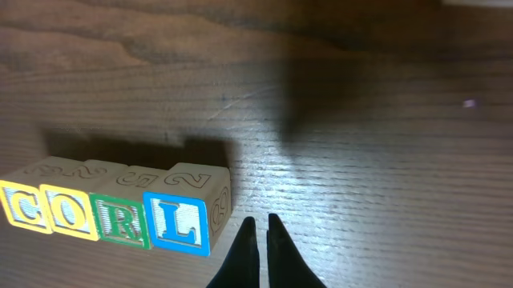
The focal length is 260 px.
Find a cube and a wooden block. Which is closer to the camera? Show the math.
Cube: at (22, 198), depth: about 13.4 cm
Wooden block: at (187, 196), depth: about 10.8 cm
Comparison: 10.8 < 13.4
Closer: wooden block
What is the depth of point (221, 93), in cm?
11.9
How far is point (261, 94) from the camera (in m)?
0.115
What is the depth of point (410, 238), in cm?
12.1
